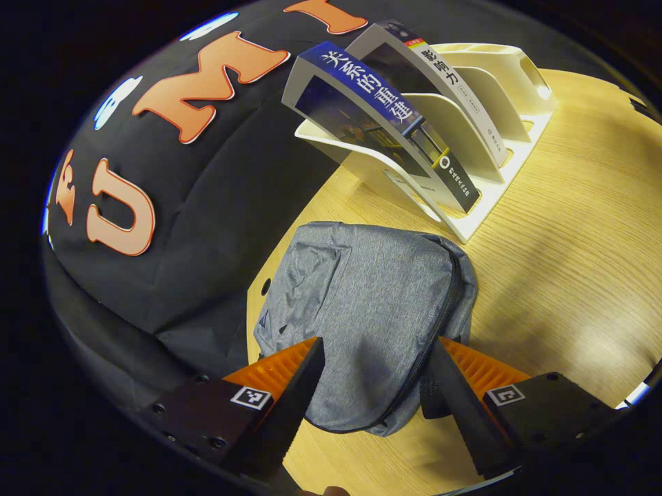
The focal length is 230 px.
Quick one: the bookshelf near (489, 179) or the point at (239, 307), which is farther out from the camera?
The point at (239, 307) is the farther one.
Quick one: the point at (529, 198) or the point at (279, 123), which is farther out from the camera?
The point at (279, 123) is the farther one.
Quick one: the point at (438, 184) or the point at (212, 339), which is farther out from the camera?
The point at (212, 339) is the farther one.
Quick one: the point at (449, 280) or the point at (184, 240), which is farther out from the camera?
The point at (184, 240) is the farther one.
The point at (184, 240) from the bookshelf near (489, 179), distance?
Approximately 75.1 cm.
